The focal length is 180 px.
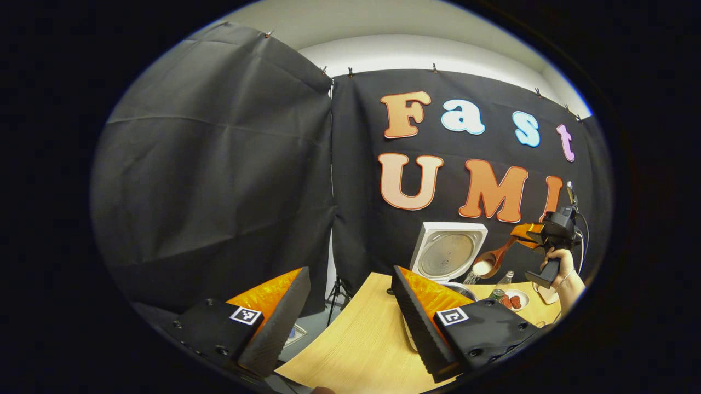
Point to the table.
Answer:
[356,345]

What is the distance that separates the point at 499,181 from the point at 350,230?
0.883 m

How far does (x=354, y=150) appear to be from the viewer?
960 millimetres

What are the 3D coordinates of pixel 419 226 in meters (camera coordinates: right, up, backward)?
(0.343, -0.162, -0.816)

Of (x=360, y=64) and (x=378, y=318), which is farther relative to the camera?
(x=360, y=64)

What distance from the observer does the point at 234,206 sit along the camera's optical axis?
0.454 meters

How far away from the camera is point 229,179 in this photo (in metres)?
0.434

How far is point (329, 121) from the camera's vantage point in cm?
95.3

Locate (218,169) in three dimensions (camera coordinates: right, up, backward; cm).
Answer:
(-38.3, 9.3, -39.3)

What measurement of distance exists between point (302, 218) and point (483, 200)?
0.862 m

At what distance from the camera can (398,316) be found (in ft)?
1.645

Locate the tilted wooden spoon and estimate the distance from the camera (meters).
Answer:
(494, 259), 0.308 meters

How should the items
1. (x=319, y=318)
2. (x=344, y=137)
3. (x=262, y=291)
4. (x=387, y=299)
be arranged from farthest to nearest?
(x=319, y=318) > (x=344, y=137) > (x=387, y=299) > (x=262, y=291)

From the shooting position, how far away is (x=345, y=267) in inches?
41.66

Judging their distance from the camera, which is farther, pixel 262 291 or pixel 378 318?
pixel 378 318

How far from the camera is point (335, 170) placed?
99.5 centimetres

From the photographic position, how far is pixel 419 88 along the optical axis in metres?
0.741

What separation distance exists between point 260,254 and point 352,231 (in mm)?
589

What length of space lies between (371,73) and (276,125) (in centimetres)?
76.4

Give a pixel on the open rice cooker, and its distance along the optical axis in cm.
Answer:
(446, 257), 45.6 cm
